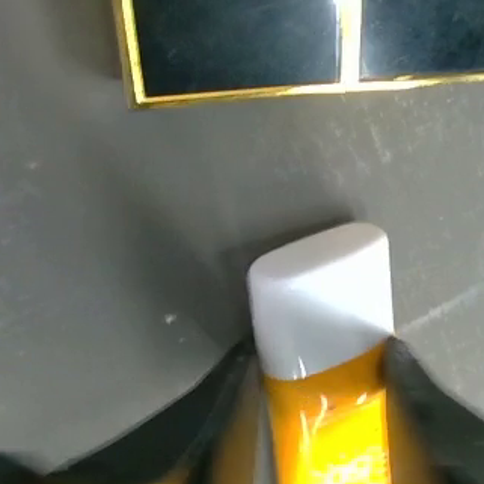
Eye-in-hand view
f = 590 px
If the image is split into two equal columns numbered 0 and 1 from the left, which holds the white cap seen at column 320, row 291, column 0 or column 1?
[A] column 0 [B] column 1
[B] column 1
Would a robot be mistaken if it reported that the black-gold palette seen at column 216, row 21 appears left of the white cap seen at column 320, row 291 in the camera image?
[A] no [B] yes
[A] no
